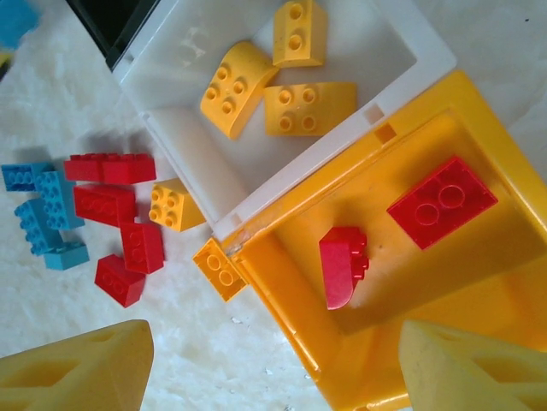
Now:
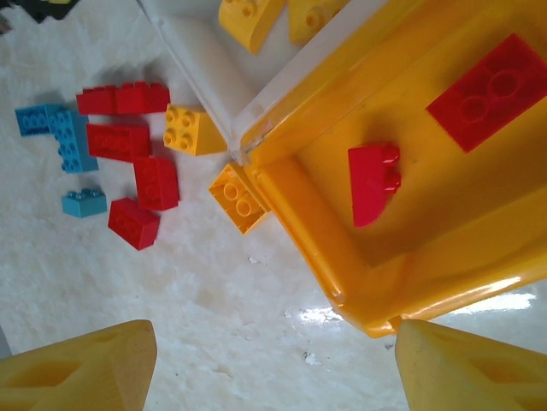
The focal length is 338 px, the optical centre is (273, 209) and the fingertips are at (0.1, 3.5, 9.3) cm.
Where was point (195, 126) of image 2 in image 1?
[180, 206]
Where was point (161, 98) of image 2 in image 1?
[147, 169]
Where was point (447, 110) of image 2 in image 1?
[405, 212]
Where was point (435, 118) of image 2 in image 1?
[395, 219]
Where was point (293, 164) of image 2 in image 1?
[272, 243]
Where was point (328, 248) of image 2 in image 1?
[304, 325]
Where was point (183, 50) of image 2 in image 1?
[167, 140]
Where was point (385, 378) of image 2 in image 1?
out of view
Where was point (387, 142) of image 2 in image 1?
[355, 228]
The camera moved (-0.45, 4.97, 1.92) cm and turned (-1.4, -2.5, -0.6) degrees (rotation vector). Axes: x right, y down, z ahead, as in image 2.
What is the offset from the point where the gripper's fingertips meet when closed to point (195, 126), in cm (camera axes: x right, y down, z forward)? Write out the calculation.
Same point in image 1: (180, 206)
Lens distortion: small
With the camera's turn undone = (180, 206) rotated by (1.4, 2.5, 0.6) degrees = (196, 197)
Disparity in y = 197 - 126 = 71 px
Pixels from centre = 197 - 209 = -12 px
Depth = (focal length * move down - pixels from centre * move ahead) / disparity = (338 * 4.97 - (-12) * 1.92) / 71 = (1679.86 - (-23.04)) / 71 = 1702.9 / 71 = 24.0 cm
Right of the camera = (x - centre x) * depth / focal length = (195 - 273) * 24.0 / 338 = -5.5 cm
Down from the camera = (y - centre y) * depth / focal length = (126 - 209) * 24.0 / 338 = -5.9 cm
From the fingertips = (right, down, depth) - fingertips = (-5.5, -5.9, 24.0) - (0.1, 3.5, 9.3) = (-5.6, -9.4, 14.7) cm
Between the fingers? no
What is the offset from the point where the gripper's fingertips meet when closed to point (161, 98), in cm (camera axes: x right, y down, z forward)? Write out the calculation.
Same point in image 1: (147, 169)
Lens distortion: small
With the camera's turn undone = (147, 169) rotated by (1.4, 2.5, 0.6) degrees = (164, 160)
Disparity in y = 160 - 98 = 62 px
Pixels from centre = 160 - 209 = -49 px
Depth = (focal length * move down - pixels from centre * move ahead) / disparity = (338 * 4.97 - (-49) * 1.92) / 62 = (1679.86 - (-94.08)) / 62 = 1773.94 / 62 = 28.6 cm
Right of the camera = (x - centre x) * depth / focal length = (161 - 273) * 28.6 / 338 = -9.5 cm
Down from the camera = (y - centre y) * depth / focal length = (98 - 209) * 28.6 / 338 = -9.4 cm
From the fingertips = (right, down, depth) - fingertips = (-9.5, -9.4, 28.6) - (0.1, 3.5, 9.3) = (-9.6, -12.9, 19.3) cm
Between the fingers? no
